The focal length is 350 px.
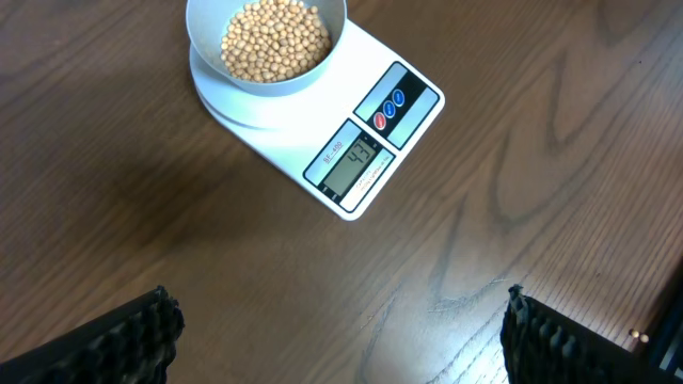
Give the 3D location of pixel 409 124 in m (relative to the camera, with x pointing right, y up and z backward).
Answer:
(0.059, 0.063, -0.319)

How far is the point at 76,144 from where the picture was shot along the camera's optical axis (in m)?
0.317

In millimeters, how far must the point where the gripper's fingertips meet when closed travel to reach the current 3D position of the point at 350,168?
218

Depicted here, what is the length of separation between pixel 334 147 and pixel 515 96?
0.195 metres

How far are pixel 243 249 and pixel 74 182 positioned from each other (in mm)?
166

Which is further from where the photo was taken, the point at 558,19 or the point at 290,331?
the point at 558,19

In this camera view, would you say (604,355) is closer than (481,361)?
Yes

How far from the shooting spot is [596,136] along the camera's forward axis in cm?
34.4

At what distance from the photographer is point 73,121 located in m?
0.321

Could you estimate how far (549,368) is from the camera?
0.081 metres

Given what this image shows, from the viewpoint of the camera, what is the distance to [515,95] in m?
0.348

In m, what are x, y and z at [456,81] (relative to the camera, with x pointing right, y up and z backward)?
(0.112, 0.112, -0.348)

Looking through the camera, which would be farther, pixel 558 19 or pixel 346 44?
pixel 558 19

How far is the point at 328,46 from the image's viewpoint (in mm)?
292

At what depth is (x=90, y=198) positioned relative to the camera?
30.8cm

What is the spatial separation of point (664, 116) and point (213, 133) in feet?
1.482

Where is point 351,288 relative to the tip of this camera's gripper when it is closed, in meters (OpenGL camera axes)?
(0.007, -0.051, -0.210)

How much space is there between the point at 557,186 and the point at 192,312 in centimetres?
35.5

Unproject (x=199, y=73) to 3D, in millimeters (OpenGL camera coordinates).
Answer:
(-121, 99, -286)

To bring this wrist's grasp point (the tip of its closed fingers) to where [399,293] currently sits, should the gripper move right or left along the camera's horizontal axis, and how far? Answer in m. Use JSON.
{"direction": "right", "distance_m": 0.049}

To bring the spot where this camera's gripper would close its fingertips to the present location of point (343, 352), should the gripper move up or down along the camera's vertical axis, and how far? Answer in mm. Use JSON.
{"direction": "down", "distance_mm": 103}

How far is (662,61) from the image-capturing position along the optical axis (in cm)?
36.4

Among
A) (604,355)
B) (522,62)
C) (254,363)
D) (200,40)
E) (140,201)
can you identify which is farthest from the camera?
(522,62)

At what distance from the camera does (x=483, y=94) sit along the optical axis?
0.346 m

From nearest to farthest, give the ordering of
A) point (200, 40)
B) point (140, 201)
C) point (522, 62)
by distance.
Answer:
1. point (200, 40)
2. point (140, 201)
3. point (522, 62)

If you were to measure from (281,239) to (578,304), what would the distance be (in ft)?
0.907

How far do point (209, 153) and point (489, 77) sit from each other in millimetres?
285
